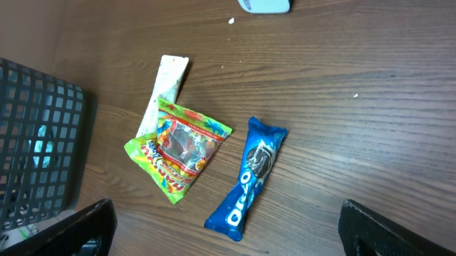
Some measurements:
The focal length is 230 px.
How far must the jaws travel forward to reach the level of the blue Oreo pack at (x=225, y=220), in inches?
Something like 7.0 inches.

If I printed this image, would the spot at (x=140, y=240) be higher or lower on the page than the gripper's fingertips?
The spot at (x=140, y=240) is lower in the image.

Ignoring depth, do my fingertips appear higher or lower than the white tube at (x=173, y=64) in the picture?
In the picture, the fingertips appear lower than the white tube at (x=173, y=64).

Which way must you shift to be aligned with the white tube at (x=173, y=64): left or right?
My answer: left.

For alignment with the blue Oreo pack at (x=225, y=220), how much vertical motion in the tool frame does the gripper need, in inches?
About 7.6 inches down.

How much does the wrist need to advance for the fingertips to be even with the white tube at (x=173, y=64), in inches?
About 16.4 inches, forward only.

